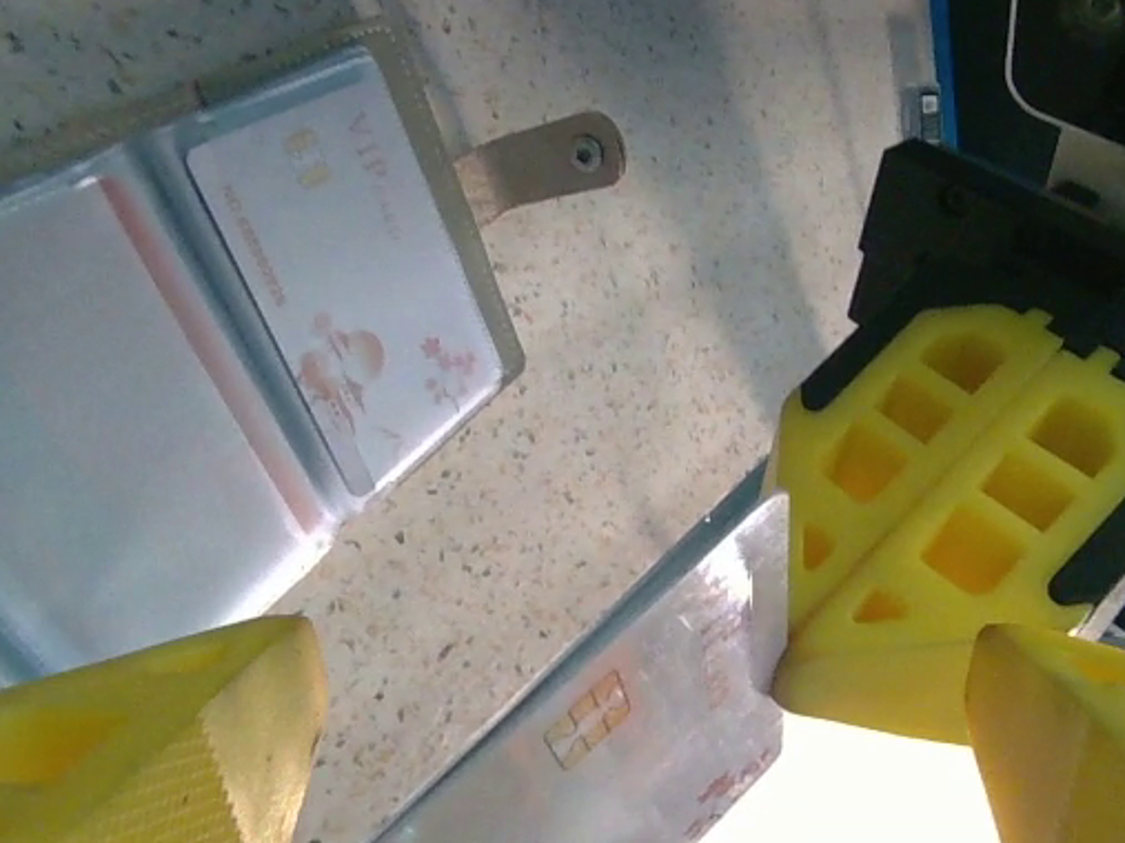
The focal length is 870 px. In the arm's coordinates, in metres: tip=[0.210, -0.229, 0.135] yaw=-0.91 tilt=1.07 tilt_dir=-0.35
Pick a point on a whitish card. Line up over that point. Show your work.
Whitish card: pixel (342, 298)
Spot straight below the gripper: (641, 668)
Error right in the picture ~ 0.048 m (as if seen from straight overhead; perspective puts the point's pixel left of the landing spot)
Error up in the picture ~ 0.047 m
Picture right, in the arm's axes = (cos(yaw), sin(yaw)) = (cos(-0.91), sin(-0.91)) = (0.614, -0.790)
Picture up, in the arm's axes = (-sin(yaw), cos(yaw)) = (0.790, 0.614)
Move = error right * picture right + error up * picture up = 0.048 * (0.614, -0.790) + 0.047 * (0.790, 0.614) = (0.067, -0.009) m
Target = tip + move = (0.210, -0.229) + (0.067, -0.009) = (0.277, -0.238) m
Length of the move = sqrt(0.067**2 + (-0.009)**2) = 0.068 m
Lined up before moving (within 0.02 m)? 0.068 >= 0.02, so no
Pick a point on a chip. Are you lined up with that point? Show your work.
Chip: pixel (589, 719)
Spot straight below the gripper: (641, 668)
Error right in the picture ~ -0.011 m
Error up in the picture ~ -0.001 m
Picture right, in the arm's axes = (cos(yaw), sin(yaw)) = (cos(-0.91), sin(-0.91)) = (0.614, -0.790)
Picture up, in the arm's axes = (-sin(yaw), cos(yaw)) = (0.790, 0.614)
Move = error right * picture right + error up * picture up = -0.011 * (0.614, -0.790) + (-0.001) * (0.790, 0.614) = (-0.008, 0.008) m
Target = tip + move = (0.210, -0.229) + (-0.008, 0.008) = (0.202, -0.221) m
Length of the move = sqrt((-0.008)**2 + 0.008**2) = 0.011 m
Lined up (within 0.02 m)? 0.011 < 0.02, so yes
